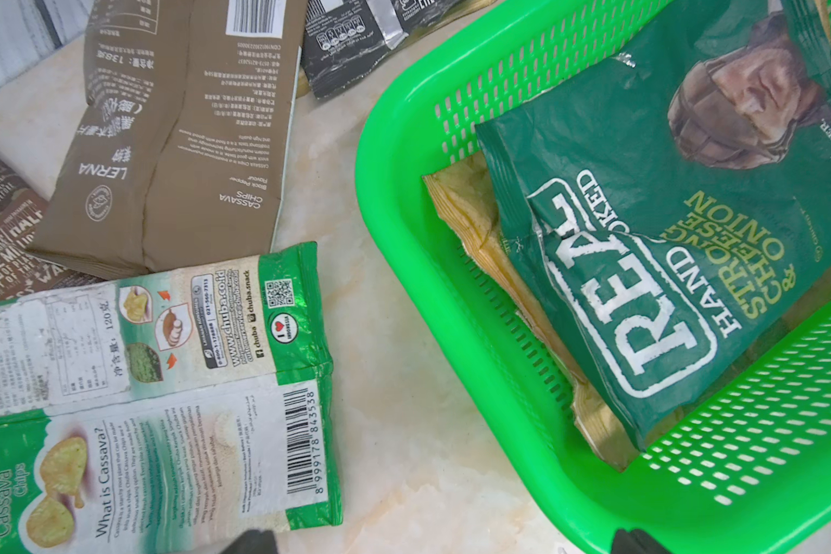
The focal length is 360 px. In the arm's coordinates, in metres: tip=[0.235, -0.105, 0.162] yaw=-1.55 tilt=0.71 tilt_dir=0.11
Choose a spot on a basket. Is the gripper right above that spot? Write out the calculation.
Basket: at (812, 428)
Going straight down, the gripper lands at: (447, 468)
Offset right in the image ≈ 0.169 m
Offset up in the image ≈ 0.026 m
Image right, in the arm's axes = (cos(yaw), sin(yaw)) = (cos(-1.55), sin(-1.55)) = (0.021, -1.000)
Image up, in the arm's axes = (-sin(yaw), cos(yaw)) = (1.000, 0.021)
Move = offset right × image right + offset up × image up = 0.169 × (0.021, -1.000) + 0.026 × (1.000, 0.021) = (0.030, -0.168) m
Target = tip + move = (0.235, -0.105) + (0.030, -0.168) = (0.265, -0.273) m
Length of the move = √(0.030² + (-0.168)²) = 0.171 m
Lined up (within 0.02 m)? 0.171 ≥ 0.02, so no
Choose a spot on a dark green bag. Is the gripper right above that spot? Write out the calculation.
Dark green bag: at (692, 174)
Going straight down, the gripper lands at: (447, 468)
Offset right in the image ≈ 0.149 m
Offset up in the image ≈ 0.162 m
Image right, in the arm's axes = (cos(yaw), sin(yaw)) = (cos(-1.55), sin(-1.55)) = (0.021, -1.000)
Image up, in the arm's axes = (-sin(yaw), cos(yaw)) = (1.000, 0.021)
Move = offset right × image right + offset up × image up = 0.149 × (0.021, -1.000) + 0.162 × (1.000, 0.021) = (0.165, -0.146) m
Target = tip + move = (0.235, -0.105) + (0.165, -0.146) = (0.400, -0.251) m
Length of the move = √(0.165² + (-0.146)²) = 0.220 m
Lined up (within 0.02 m)? 0.220 ≥ 0.02, so no
